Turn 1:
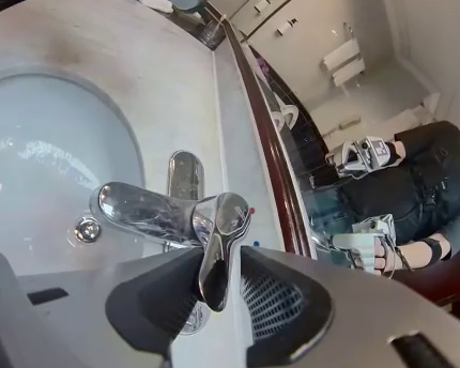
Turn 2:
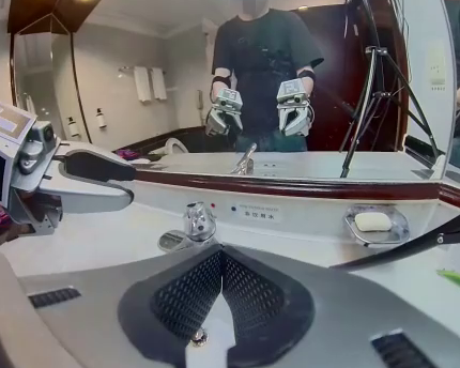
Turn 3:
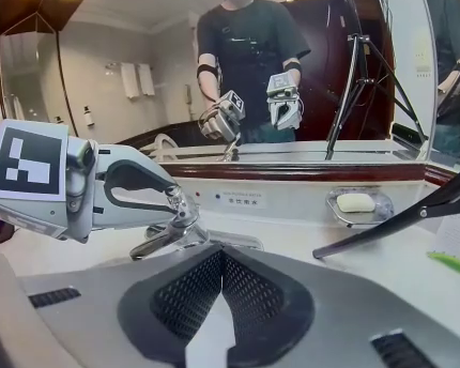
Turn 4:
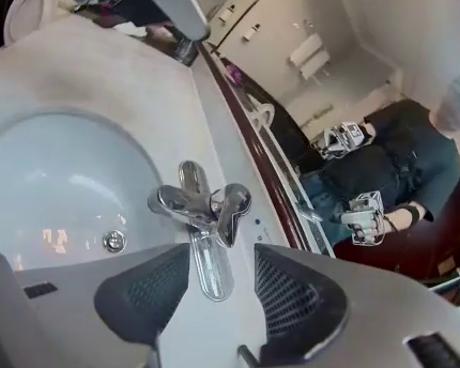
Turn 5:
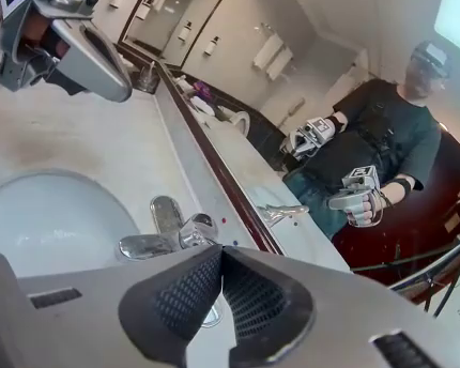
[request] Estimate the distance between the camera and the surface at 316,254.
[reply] About 573 millimetres.
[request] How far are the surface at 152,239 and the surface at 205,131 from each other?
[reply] About 303 millimetres.
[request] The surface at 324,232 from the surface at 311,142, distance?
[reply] About 477 millimetres.
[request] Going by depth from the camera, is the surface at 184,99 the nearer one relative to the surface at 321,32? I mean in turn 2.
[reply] Nope.
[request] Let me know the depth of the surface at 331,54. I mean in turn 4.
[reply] About 1247 millimetres.
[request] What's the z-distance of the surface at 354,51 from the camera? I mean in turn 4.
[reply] About 1189 millimetres.
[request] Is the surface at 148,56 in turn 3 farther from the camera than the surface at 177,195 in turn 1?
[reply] Yep.
